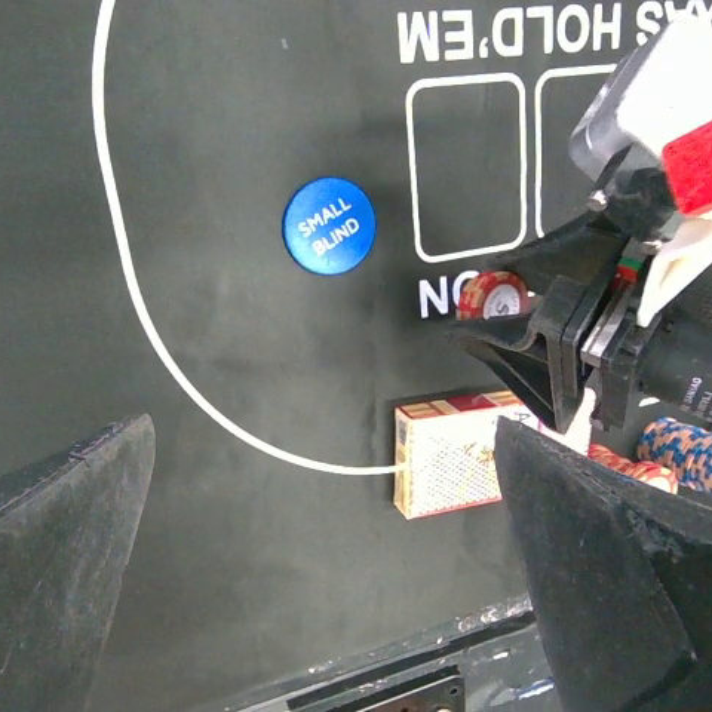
In the real world, how wide is the blue chip near [330, 223]? [inches] Round it.
=> It measures about 2 inches.
How far does the red-and-white chip near [491, 295] sit from the blue chip near [330, 223]? [inches] Round it.
=> ~4 inches
